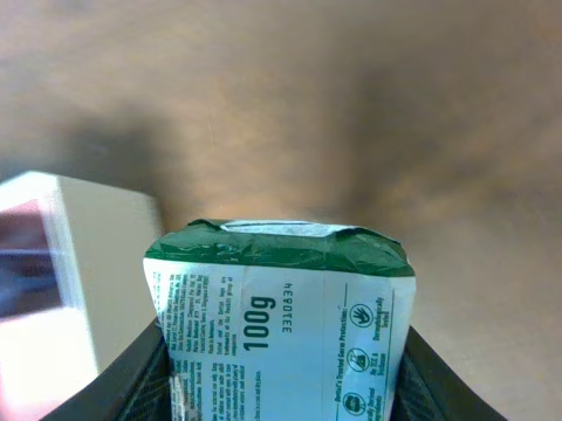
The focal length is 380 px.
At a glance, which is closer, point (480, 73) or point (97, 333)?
point (97, 333)

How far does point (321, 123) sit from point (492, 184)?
10.8cm

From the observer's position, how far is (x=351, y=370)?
0.234 ft

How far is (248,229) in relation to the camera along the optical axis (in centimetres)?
8.5

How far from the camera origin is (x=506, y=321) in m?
0.210

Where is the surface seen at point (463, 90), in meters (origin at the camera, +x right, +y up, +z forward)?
(0.109, 0.072, 0.227)

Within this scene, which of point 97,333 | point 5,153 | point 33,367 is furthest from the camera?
point 5,153

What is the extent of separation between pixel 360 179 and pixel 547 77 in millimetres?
120

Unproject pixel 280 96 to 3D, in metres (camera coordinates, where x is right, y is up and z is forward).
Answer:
(0.000, 0.077, 0.256)

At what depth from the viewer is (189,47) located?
277mm

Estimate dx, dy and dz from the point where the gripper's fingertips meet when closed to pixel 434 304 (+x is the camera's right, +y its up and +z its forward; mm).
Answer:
(90, -20, 125)

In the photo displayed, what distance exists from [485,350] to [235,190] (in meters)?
0.177

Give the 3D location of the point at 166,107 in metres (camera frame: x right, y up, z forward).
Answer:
(-0.084, 0.076, 0.277)

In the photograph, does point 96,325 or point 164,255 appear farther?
point 96,325

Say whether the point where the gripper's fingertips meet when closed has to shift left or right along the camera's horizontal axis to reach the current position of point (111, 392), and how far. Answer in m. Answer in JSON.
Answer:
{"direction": "left", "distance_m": 0.025}

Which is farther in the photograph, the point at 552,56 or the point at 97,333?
the point at 552,56

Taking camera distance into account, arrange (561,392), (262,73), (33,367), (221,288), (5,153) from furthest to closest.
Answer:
1. (5,153)
2. (33,367)
3. (262,73)
4. (561,392)
5. (221,288)

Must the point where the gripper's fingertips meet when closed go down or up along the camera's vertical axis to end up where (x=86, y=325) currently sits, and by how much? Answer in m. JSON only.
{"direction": "down", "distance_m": 0.019}

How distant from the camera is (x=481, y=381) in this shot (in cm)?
21.0

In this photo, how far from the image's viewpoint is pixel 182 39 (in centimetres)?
27.9

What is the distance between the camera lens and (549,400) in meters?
0.202

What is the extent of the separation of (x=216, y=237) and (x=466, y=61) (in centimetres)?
21.6

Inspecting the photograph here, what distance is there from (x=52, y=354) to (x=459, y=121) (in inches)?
12.84

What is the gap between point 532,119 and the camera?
8.51 inches

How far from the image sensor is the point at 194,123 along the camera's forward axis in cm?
27.0

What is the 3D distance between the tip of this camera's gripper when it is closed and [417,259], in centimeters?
15.3
